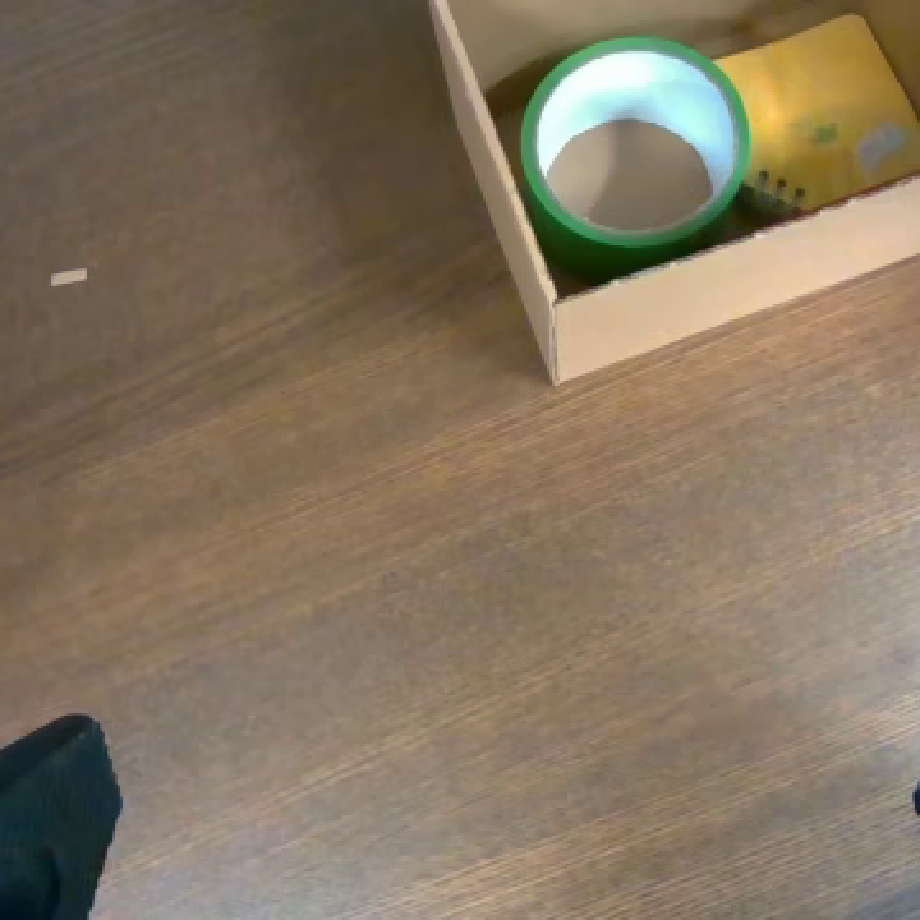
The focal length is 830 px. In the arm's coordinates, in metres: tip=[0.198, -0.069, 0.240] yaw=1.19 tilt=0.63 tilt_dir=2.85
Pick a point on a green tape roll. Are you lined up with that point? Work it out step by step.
Green tape roll: at (637, 77)
Where the gripper would land if it went straight down: (564, 648)
Error right in the image ≈ 0.031 m
Error up in the image ≈ 0.237 m
Image right, in the arm's axes = (cos(yaw), sin(yaw)) = (cos(1.19), sin(1.19)) = (0.372, 0.928)
Image up, in the arm's axes = (-sin(yaw), cos(yaw)) = (-0.928, 0.372)
Move = error right × image right + error up × image up = 0.031 × (0.372, 0.928) + 0.237 × (-0.928, 0.372) = (-0.208, 0.117) m
Goal = tip + move = (0.198, -0.069) + (-0.208, 0.117) = (-0.010, 0.048) m
Distance to move = √((-0.208)² + 0.117²) = 0.239 m
Lined up (within 0.02 m)? 0.239 ≥ 0.02, so no
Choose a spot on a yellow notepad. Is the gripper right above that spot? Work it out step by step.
Yellow notepad: at (842, 141)
Where the gripper would land if it went straight down: (564, 648)
Error right in the image ≈ 0.120 m
Error up in the image ≈ 0.216 m
Image right, in the arm's axes = (cos(yaw), sin(yaw)) = (cos(1.19), sin(1.19)) = (0.372, 0.928)
Image up, in the arm's axes = (-sin(yaw), cos(yaw)) = (-0.928, 0.372)
Move = error right × image right + error up × image up = 0.120 × (0.372, 0.928) + 0.216 × (-0.928, 0.372) = (-0.156, 0.192) m
Goal = tip + move = (0.198, -0.069) + (-0.156, 0.192) = (0.042, 0.123) m
Distance to move = √((-0.156)² + 0.192²) = 0.247 m
Lined up (within 0.02 m)? 0.247 ≥ 0.02, so no
